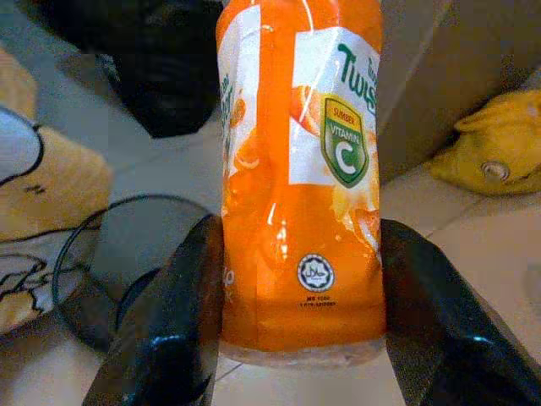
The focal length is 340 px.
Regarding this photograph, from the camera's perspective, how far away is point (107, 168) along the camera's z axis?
0.46m

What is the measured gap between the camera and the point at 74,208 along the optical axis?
42.2cm

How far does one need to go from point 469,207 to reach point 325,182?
3.062 ft

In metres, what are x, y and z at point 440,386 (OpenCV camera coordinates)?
(0.031, 0.034, 0.063)

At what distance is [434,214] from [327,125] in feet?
2.84

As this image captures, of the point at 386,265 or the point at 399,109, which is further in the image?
the point at 399,109

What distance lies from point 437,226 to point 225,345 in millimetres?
867

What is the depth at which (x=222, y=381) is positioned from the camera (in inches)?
23.95

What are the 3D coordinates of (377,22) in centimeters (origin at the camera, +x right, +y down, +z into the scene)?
(3.1, -5.2, 9.9)

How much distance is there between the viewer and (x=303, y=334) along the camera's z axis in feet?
0.25

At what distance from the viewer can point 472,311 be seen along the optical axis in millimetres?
61

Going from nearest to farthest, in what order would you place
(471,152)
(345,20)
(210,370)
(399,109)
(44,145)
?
(210,370) < (345,20) < (44,145) < (399,109) < (471,152)

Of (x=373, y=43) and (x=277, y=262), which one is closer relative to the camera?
(x=277, y=262)

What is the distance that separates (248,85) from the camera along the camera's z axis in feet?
0.29

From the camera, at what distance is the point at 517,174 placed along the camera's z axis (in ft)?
2.69

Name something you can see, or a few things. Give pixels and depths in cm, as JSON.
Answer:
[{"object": "orange drink bottle", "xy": [300, 169], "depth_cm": 8.1}]

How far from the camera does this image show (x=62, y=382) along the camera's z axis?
1.911 feet

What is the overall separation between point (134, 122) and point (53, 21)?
0.39 m
